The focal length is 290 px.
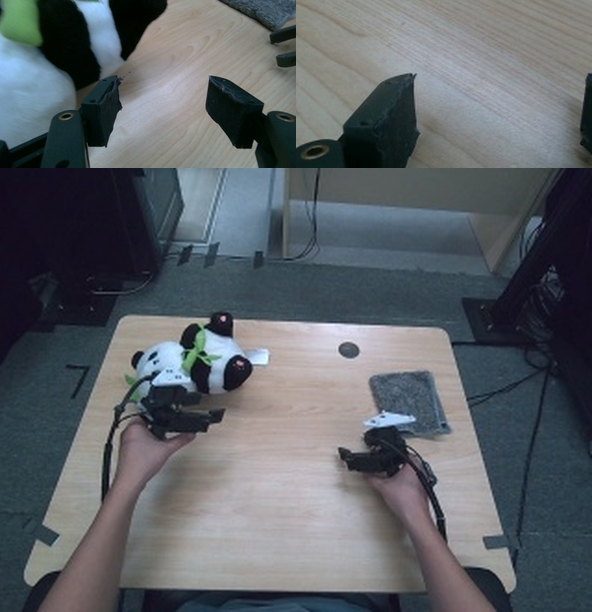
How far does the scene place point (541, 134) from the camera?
0.341 feet

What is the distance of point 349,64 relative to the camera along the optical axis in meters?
0.13

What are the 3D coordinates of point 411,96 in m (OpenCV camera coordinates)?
(-0.009, 0.004, 0.087)

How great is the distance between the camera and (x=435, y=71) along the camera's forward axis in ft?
0.40

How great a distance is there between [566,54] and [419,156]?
0.07 m

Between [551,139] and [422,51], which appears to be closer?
[551,139]

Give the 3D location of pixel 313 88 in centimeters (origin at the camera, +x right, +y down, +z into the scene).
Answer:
(-5.6, 0.2, 13.0)

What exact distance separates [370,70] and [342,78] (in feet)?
0.04

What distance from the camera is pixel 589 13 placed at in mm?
120

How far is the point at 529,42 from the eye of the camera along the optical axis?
120 mm

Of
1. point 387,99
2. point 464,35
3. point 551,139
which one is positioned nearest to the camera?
point 387,99

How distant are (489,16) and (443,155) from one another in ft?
0.21

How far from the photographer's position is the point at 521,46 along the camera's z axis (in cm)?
12.0

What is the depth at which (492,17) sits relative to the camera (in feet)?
0.42

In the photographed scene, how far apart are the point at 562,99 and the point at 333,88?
9.6 cm

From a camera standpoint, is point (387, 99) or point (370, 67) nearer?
point (387, 99)

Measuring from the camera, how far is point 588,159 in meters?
0.10

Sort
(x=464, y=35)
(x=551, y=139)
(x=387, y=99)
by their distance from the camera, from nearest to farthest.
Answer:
(x=387, y=99) < (x=551, y=139) < (x=464, y=35)

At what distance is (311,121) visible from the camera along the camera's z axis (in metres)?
0.12

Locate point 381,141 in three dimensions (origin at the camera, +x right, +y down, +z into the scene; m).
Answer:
(-0.013, 0.013, 0.065)

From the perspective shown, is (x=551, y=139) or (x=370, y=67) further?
(x=370, y=67)

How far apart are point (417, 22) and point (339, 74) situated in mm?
41

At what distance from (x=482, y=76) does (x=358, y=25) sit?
2.58 inches
